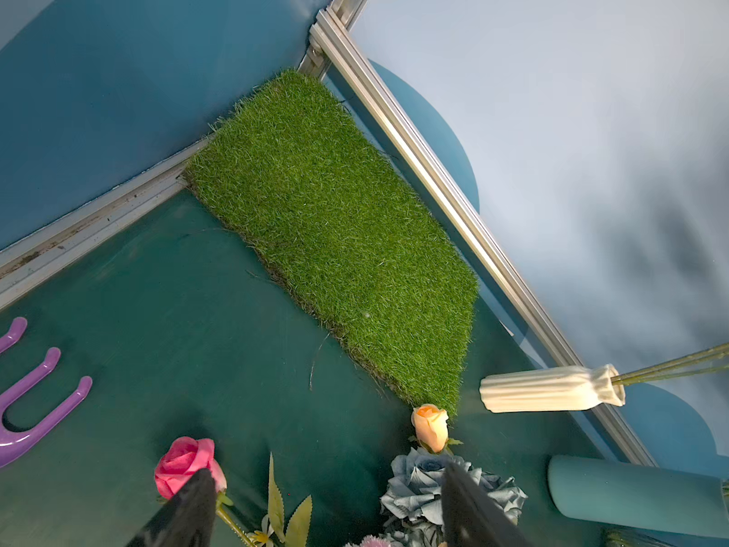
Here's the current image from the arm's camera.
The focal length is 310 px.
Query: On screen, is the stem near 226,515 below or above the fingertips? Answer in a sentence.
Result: In the shot, the stem near 226,515 is below the fingertips.
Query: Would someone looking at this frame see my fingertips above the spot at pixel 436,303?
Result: No.
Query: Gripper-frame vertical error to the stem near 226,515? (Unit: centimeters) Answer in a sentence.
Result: Go 18.6 cm down.
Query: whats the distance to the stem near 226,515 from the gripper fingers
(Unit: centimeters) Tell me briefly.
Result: My estimate: 22.5 cm.
